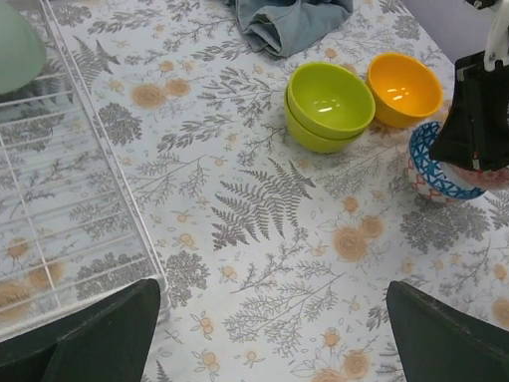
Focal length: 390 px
Straight-line distance, gripper fingertips to the lime green bowl located at (311, 142)? A rough figure will do. Tell me briefly.
Answer:
Roughly 14 inches.
Straight-line distance, gripper fingertips to the pale green bowl located at (6, 54)? A rough figure will do. Tell me briefly.
Answer:
Roughly 16 inches.
Straight-line distance, gripper fingertips to the dish rack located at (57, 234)? A rough figure will do. Tell me briefly.
Answer:
Roughly 13 inches.
Straight-line distance, gripper fingertips to the patterned blue-rimmed bowl located at (426, 175)? A rough figure will do. Tell me briefly.
Answer:
Roughly 15 inches.
